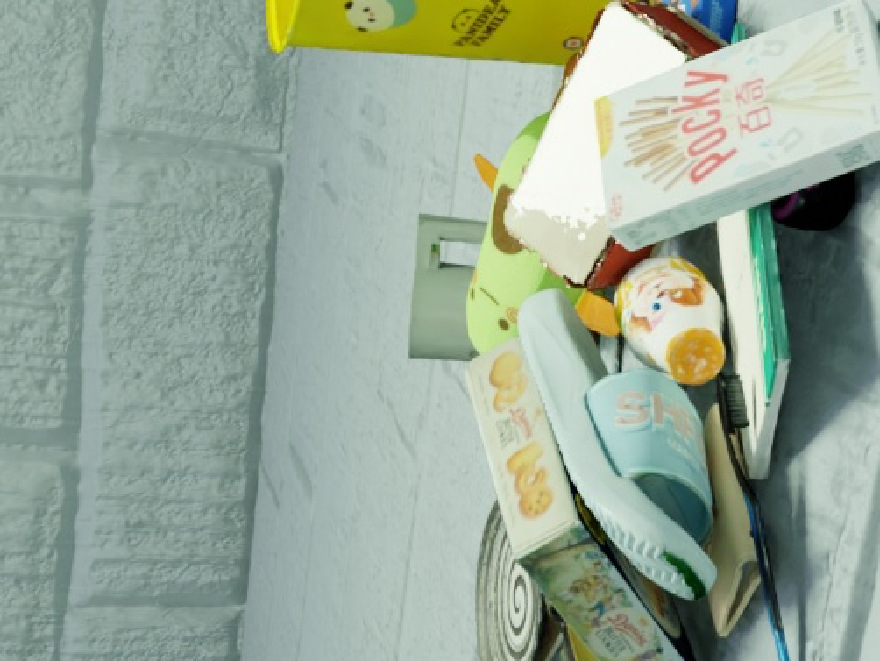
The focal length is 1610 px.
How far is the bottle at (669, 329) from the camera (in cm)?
96.9
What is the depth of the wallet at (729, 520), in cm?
94.0
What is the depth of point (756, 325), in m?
0.887
